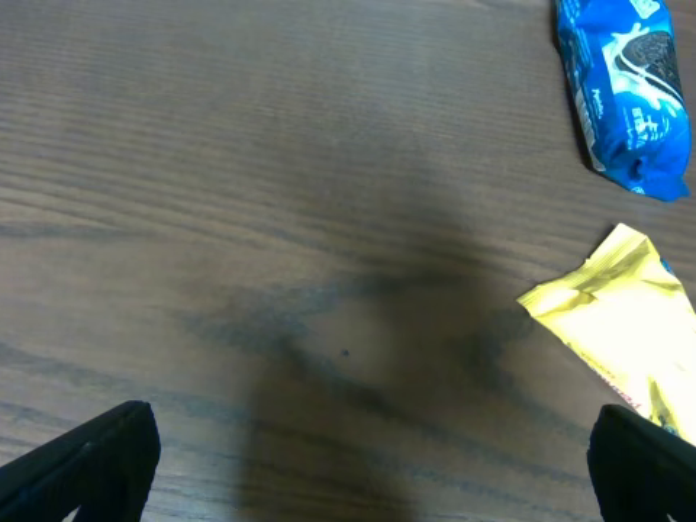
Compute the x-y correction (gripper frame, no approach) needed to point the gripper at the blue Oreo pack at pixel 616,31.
The gripper should go 12.5 cm to the right and 7.3 cm up.

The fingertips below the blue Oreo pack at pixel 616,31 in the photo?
Yes.

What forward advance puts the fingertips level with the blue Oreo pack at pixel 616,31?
Estimated 19.2 cm.

